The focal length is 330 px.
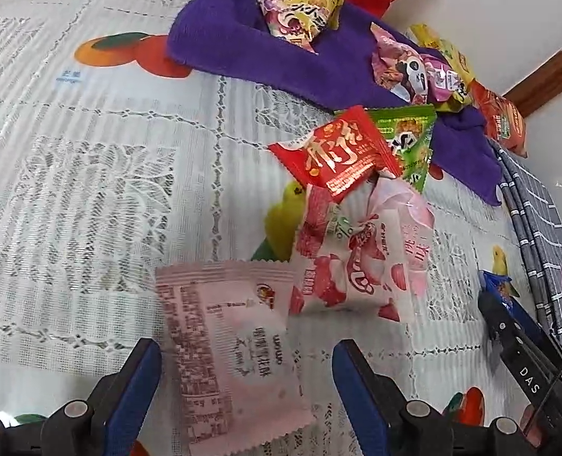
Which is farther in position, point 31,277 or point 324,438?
point 324,438

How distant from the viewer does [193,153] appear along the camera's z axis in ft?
0.546

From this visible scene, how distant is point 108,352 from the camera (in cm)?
10.5

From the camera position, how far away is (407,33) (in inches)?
18.69

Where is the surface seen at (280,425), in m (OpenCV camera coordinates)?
(0.001, 0.081, 0.117)

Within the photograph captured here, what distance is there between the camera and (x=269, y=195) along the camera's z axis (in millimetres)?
178

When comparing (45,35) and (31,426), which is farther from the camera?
(45,35)

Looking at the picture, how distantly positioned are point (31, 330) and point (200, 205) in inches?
3.81

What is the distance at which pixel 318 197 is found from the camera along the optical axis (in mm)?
167

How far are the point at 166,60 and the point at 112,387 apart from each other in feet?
0.643

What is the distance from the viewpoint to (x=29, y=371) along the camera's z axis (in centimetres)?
8.6

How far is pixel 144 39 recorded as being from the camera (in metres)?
0.189

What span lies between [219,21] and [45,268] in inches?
6.90

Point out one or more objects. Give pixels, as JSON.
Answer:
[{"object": "glossy fruit-printed lace tablecloth", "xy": [51, 222]}]

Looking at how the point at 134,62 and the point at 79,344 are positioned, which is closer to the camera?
the point at 79,344

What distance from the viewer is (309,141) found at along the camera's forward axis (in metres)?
0.192

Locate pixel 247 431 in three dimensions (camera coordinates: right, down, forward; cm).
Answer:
(-1.2, 8.0, 11.0)

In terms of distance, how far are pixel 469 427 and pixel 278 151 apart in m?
0.172
